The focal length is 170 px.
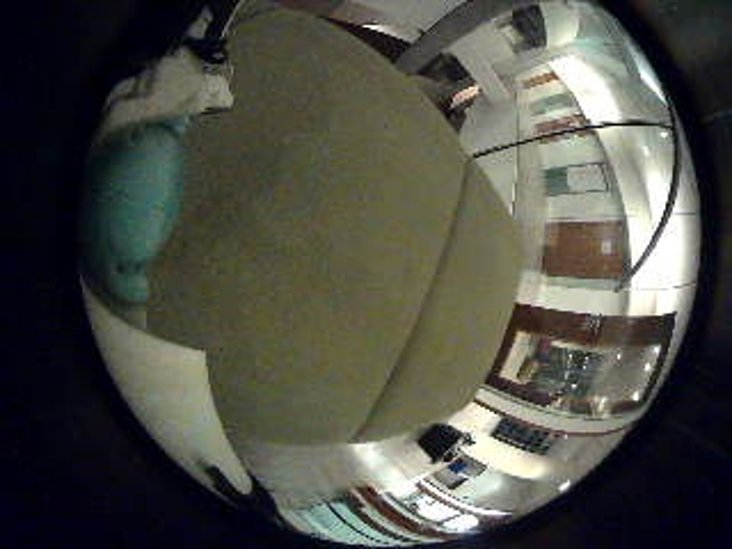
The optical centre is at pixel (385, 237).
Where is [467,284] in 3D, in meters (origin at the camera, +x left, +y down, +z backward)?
(-0.182, 0.115, -0.353)

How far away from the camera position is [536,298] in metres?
1.288

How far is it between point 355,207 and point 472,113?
17.412 ft

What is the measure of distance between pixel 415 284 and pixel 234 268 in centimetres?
24.6

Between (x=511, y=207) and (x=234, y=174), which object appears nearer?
(x=234, y=174)

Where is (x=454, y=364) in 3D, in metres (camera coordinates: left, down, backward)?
(-0.167, 0.325, -0.339)

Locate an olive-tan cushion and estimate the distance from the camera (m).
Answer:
[332,252], 0.195 m

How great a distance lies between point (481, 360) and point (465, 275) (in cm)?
36.0

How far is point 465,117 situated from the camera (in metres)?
3.838

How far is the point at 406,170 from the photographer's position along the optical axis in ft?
0.845

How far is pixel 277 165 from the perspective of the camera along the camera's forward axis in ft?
0.518

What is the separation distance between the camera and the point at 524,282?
1420 millimetres

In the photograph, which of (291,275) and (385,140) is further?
(385,140)

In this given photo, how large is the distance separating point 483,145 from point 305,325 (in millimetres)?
3835

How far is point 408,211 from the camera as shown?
10.20 inches

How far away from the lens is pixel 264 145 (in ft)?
0.484

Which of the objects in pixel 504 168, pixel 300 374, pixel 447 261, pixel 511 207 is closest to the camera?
pixel 300 374

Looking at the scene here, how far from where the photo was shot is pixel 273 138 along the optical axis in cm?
15.2
